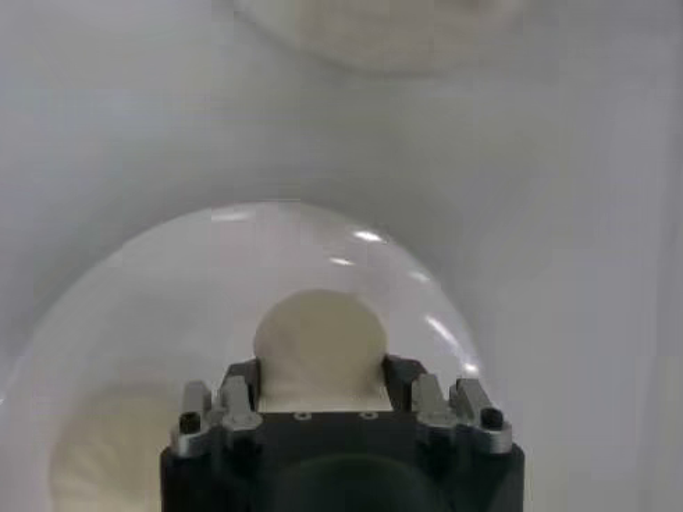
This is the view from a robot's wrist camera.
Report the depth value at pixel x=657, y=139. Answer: 420 mm.
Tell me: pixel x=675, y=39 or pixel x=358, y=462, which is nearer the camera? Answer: Pixel x=358, y=462.
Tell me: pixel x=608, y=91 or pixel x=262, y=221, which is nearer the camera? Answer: Pixel x=262, y=221.
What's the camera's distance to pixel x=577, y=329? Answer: 392 mm.
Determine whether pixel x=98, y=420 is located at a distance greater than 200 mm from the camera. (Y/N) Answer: Y.
